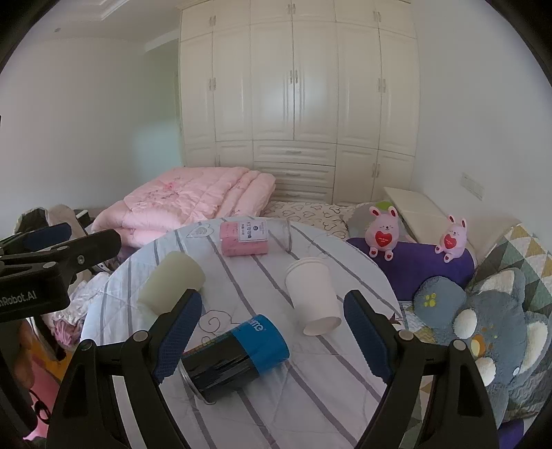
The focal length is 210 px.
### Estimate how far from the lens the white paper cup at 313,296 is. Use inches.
10.0

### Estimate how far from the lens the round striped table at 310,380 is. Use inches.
8.0

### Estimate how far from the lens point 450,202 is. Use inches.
40.7

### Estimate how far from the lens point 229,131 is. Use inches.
73.1

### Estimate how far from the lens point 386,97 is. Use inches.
53.8

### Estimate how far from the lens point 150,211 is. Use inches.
36.6

